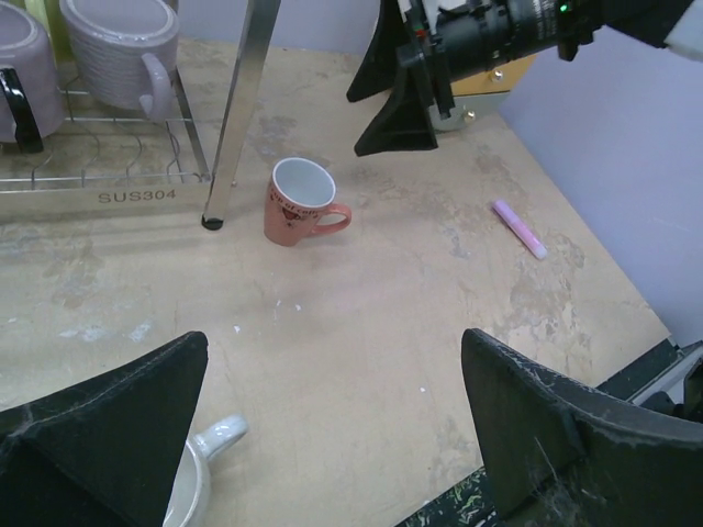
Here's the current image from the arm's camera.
Q: Need depth of the spot at pixel column 65, row 320 from the camera.
A: 27.7 in B: 14.5 in
A: B
Q: Say the depth of the spot at pixel column 638, row 381.
A: 24.9 in B: 13.2 in
A: A
Q: Taking depth into account, what's the distance between the spot at pixel column 635, row 20 and the spot at pixel column 540, row 54?
A: 87.3 in B: 47.1 in C: 25.4 in
A: C
Q: From the spot at pixel column 638, row 381, how far is the spot at pixel column 357, row 66?
A: 27.8 in B: 7.9 in C: 52.1 in D: 14.9 in
A: A
Q: is the spot at pixel column 635, row 20 further away than 7 in from cam
A: Yes B: No
A: A
Q: In this picture, how far from the camera is the spot at pixel column 190, row 265?
A: 17.5 in B: 29.5 in
A: A
Q: Depth-wise, the spot at pixel column 601, row 434 or the spot at pixel column 357, row 66: which comes first?
A: the spot at pixel column 357, row 66 B: the spot at pixel column 601, row 434
A: B
Q: Compute the depth of the spot at pixel column 540, row 54 in camera coordinates.
A: 15.9 in B: 33.8 in
A: B
